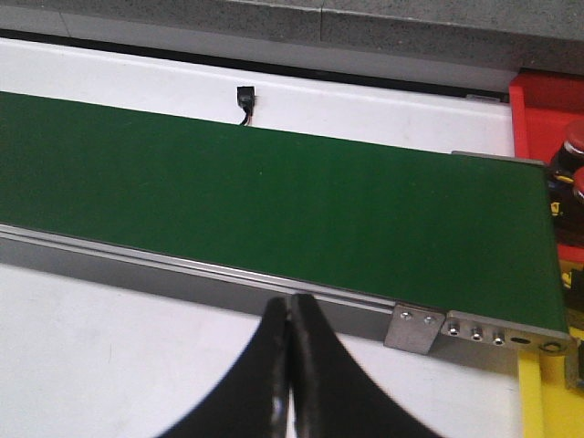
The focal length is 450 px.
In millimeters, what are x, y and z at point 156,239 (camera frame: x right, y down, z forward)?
(-100, 23, 337)

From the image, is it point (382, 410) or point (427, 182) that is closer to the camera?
point (382, 410)

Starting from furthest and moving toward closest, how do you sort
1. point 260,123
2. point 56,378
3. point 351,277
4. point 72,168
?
point 260,123, point 72,168, point 56,378, point 351,277

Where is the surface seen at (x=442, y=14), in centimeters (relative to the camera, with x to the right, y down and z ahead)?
(16.0, -20.3, 47.4)

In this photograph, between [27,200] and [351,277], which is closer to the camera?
[351,277]

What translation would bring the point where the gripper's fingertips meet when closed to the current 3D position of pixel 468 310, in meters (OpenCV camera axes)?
(0.114, 0.035, 0.178)

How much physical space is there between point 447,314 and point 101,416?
25.5cm

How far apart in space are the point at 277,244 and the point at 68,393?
19.2 centimetres

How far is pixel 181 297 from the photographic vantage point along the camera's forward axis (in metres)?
0.377

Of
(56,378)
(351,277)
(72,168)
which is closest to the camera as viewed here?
(351,277)

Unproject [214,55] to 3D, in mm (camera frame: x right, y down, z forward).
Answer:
(-98, -202, 594)

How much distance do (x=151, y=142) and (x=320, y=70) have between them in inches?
10.28

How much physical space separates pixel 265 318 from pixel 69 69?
618 mm

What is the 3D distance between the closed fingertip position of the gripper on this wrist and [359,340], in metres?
0.256

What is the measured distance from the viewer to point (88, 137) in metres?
0.415

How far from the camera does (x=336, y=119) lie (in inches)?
20.48

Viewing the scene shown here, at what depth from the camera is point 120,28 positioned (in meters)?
0.601

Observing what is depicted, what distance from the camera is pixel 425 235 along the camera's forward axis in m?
0.333

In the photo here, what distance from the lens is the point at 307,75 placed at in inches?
22.66

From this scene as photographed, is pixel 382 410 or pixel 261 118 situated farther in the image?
pixel 261 118

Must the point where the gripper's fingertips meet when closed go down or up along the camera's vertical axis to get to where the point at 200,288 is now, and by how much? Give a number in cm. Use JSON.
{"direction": "down", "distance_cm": 3.1}

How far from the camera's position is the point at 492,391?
12.94 inches

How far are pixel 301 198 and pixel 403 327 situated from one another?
123 millimetres

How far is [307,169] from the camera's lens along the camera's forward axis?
37.8 centimetres

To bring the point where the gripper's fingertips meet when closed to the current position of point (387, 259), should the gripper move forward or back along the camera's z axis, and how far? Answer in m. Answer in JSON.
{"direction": "forward", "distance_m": 0.205}

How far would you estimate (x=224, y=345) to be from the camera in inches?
14.11

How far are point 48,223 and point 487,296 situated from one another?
1.068ft
